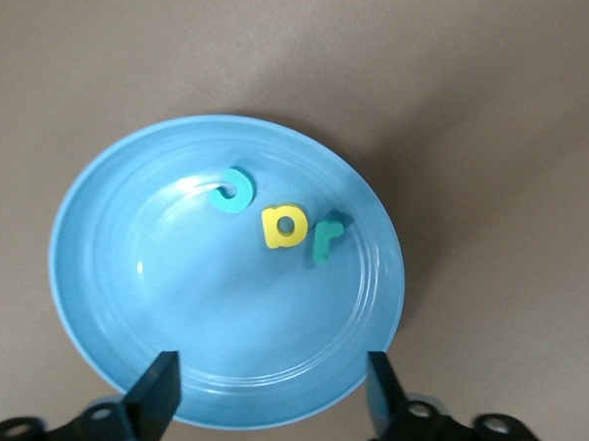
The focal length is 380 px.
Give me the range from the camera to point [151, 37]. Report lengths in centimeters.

19.7

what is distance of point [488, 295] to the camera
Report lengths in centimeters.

23.9

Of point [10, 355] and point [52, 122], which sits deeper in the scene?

point [10, 355]

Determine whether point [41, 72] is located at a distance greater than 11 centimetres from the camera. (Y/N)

Y

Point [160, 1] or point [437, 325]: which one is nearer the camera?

point [160, 1]

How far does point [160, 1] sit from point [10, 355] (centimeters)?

25.0

